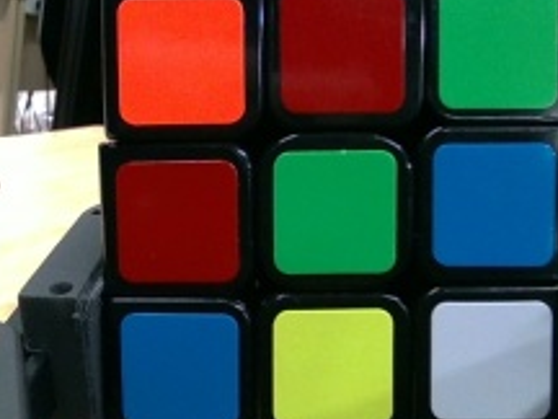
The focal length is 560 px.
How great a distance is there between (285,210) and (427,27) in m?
0.031

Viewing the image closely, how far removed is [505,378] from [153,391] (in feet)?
0.163

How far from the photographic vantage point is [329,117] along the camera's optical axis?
0.250 feet

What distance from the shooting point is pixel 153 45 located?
7.4 cm

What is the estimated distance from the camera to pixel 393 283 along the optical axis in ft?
0.259

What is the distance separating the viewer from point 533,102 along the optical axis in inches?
3.04

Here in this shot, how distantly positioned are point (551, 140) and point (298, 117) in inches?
1.35

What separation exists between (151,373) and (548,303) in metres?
0.056

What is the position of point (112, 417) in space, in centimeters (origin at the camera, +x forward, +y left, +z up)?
(8.0, 2.4, -3.0)

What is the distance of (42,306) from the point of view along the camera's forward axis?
0.073 m

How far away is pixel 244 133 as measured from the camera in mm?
76

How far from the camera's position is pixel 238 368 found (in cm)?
7.8

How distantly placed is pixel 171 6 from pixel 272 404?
56mm

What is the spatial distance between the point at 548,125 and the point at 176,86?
5.0cm

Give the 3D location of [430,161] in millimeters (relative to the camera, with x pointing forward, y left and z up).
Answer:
(77, -20, 6)

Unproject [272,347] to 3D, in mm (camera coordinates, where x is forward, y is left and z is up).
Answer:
(79, 1, -19)

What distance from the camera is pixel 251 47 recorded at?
0.245 feet

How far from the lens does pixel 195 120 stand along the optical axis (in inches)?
2.98
